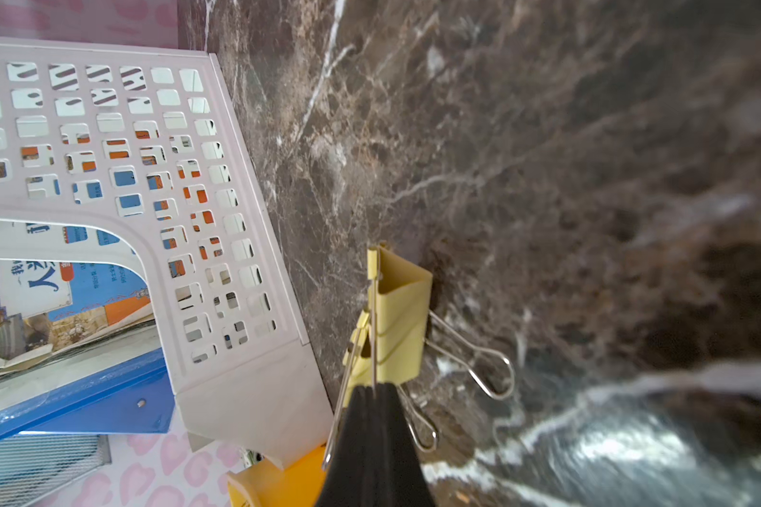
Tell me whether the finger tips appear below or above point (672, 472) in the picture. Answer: above
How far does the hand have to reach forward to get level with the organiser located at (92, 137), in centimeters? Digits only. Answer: 16.2
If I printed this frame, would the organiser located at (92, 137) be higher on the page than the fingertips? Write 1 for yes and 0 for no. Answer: 1
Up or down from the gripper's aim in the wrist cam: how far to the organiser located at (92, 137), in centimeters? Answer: 3.6 up
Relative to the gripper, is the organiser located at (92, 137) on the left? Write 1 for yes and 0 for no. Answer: 1
